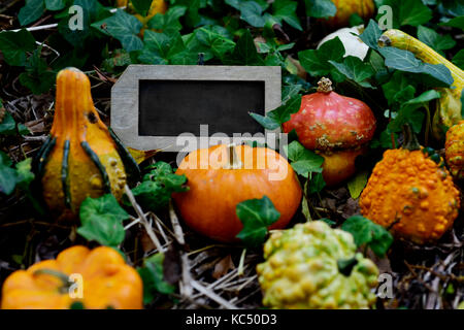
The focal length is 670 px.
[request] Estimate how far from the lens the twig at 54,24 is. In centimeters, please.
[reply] 69.8 cm.
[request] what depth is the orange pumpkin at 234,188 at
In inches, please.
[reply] 20.9 in.
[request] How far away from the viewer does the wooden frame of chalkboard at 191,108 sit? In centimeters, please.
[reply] 59.7 cm.
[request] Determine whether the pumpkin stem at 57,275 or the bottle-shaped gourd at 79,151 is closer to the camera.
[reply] The pumpkin stem.
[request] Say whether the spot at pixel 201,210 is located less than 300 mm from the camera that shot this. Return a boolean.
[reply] False
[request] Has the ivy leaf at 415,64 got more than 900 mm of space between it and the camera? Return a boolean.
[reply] False
